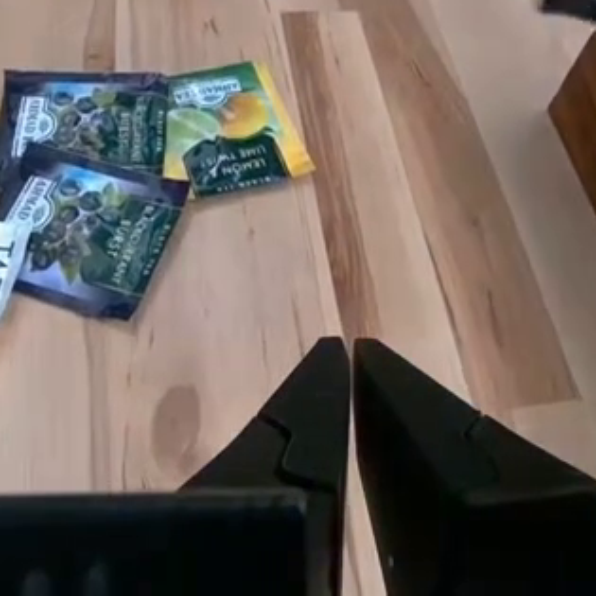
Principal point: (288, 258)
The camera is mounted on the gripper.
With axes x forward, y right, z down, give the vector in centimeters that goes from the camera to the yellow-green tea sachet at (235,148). [27.9, -2.8, -4.9]
